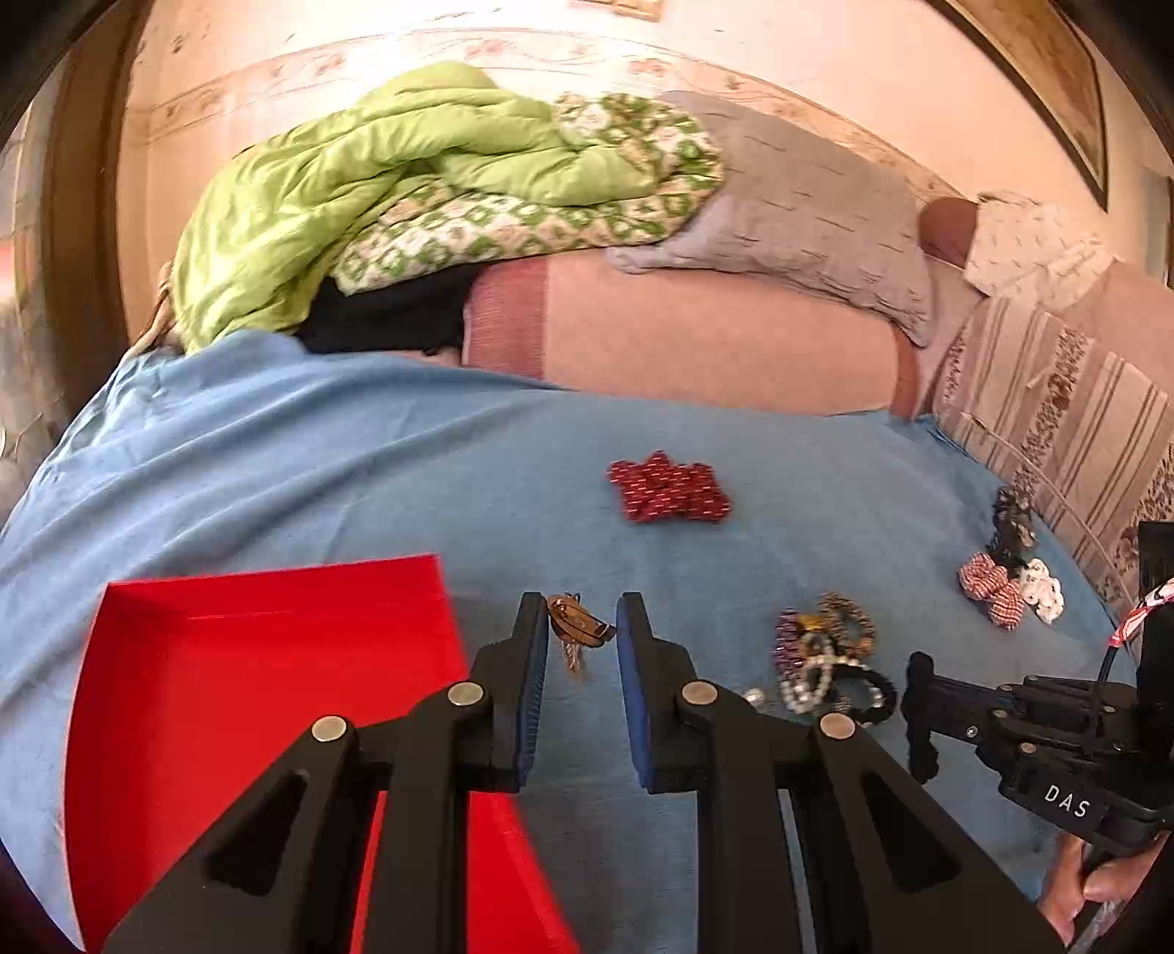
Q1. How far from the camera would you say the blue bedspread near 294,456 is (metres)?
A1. Looks like 0.347 m.

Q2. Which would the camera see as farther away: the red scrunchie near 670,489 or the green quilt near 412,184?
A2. Farther: the green quilt

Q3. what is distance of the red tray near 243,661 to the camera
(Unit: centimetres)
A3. Depth: 18.7 cm.

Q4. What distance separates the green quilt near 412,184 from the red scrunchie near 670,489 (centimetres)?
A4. Close to 55.1 cm.

